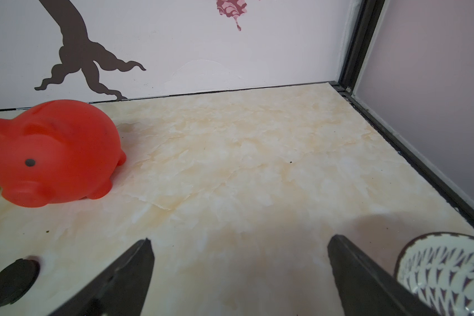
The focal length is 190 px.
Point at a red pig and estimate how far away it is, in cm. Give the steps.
Location: (55, 154)
Opposite edges: (42, 103), (66, 201)
Span in the image = √((66 − 42)² + (201 − 103)²) = 101 px
True span ≈ 10.5 cm
Depth = focal length × true span / span in the image = 190 × 10.5 / 101 = 19.8 cm
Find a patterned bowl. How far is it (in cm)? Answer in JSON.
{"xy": [453, 270], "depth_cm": 14.0}
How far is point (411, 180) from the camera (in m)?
0.247
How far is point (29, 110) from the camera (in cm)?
20.5
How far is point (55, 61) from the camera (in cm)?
41.5
